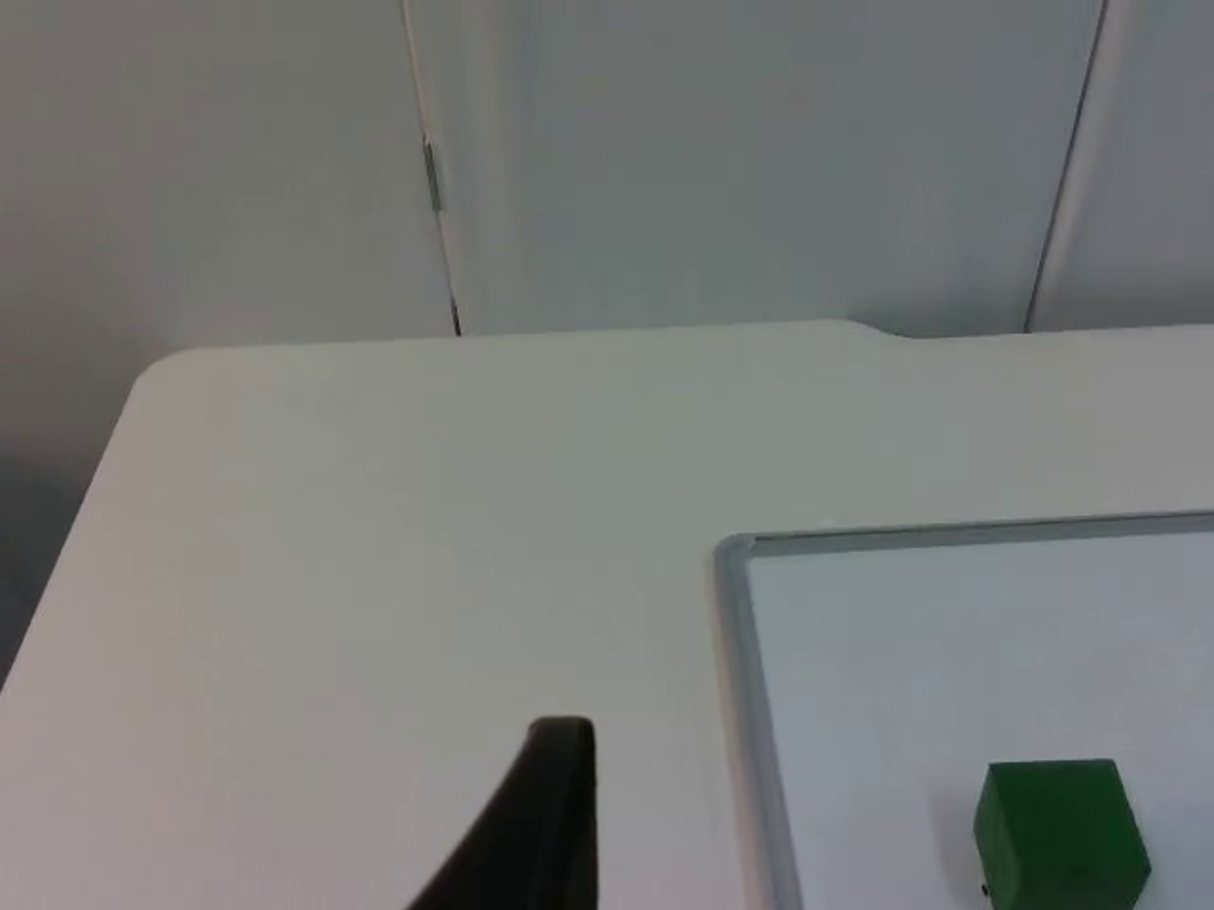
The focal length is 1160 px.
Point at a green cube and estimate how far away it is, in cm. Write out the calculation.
Location: (1061, 827)
Edges: (975, 834), (1140, 834)
Size in pixels = 1140 - 975 = 165 px
Real size: about 6.5 cm
Depth = focal length * real size / size in pixels = 1160 * 6.5 / 165 = 45.7 cm
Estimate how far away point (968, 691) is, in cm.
55.4
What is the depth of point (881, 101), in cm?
69.0
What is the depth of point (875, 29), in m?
0.659
